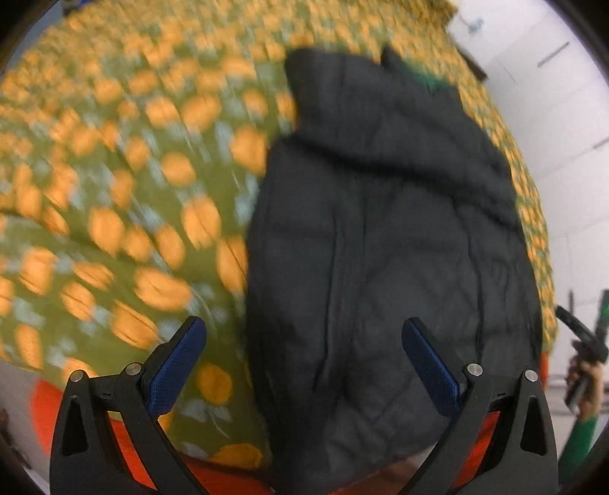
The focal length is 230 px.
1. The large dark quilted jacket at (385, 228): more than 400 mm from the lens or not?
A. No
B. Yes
A
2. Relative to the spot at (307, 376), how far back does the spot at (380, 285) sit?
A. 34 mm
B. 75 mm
A
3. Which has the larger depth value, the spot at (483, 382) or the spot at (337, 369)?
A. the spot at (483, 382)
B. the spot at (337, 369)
B
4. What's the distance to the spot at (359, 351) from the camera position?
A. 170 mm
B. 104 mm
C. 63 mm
A
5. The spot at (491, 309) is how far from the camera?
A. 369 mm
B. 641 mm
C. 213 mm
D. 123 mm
C
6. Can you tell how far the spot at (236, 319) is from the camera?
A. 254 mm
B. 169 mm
B
